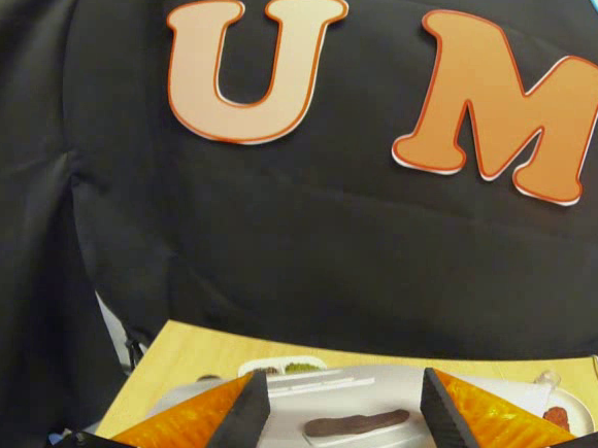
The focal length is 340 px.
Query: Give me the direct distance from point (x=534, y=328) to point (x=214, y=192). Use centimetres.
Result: 72.1 cm
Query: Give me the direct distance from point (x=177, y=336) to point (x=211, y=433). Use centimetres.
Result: 59.4 cm
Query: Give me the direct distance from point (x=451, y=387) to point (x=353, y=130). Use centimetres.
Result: 41.8 cm
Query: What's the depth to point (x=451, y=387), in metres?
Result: 0.115 m
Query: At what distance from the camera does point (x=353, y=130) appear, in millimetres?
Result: 459 mm
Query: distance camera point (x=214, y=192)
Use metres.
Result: 0.561 m
